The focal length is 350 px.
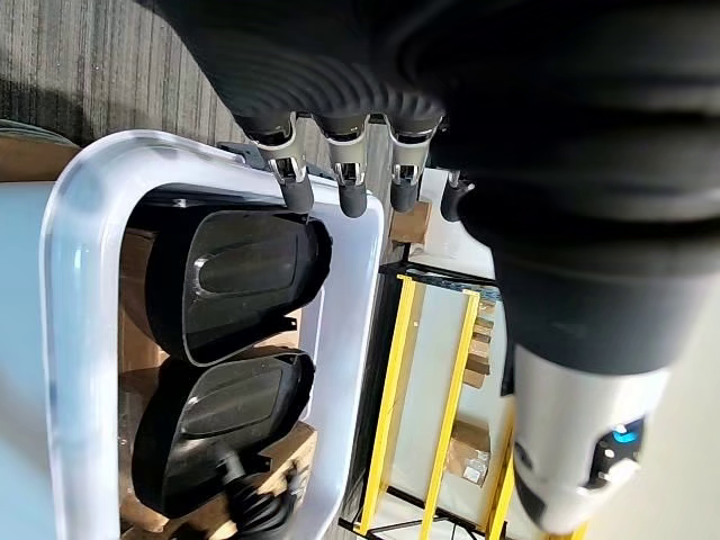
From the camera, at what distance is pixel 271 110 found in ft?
0.304

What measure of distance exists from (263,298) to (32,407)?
0.203m

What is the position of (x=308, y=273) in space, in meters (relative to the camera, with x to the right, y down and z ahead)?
(-0.073, -0.021, 0.436)

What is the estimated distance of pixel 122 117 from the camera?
0.571m

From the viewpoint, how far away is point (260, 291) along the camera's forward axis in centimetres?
36.5

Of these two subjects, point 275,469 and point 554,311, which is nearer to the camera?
point 554,311

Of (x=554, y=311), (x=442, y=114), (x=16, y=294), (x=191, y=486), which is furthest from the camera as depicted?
(x=191, y=486)

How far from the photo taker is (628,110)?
4.4 centimetres

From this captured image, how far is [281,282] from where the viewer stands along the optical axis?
15.56 inches

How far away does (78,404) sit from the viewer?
166 mm

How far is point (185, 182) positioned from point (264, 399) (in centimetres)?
28.3

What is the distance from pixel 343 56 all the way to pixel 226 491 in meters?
0.417

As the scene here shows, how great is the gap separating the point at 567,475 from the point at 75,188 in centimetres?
20.2

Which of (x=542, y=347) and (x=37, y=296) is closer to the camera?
(x=542, y=347)

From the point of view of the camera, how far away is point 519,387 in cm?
7.7

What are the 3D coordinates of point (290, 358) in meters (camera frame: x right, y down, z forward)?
(-0.094, 0.083, 0.431)

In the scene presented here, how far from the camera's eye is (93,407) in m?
0.170

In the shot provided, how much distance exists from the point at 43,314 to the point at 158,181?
79mm

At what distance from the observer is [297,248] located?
1.333 feet

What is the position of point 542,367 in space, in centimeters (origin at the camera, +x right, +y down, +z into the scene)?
(3.4, 1.5, 6.9)

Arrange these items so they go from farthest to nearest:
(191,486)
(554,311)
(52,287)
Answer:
(191,486)
(52,287)
(554,311)

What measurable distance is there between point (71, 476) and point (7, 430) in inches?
3.15

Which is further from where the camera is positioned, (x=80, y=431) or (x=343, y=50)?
(x=80, y=431)
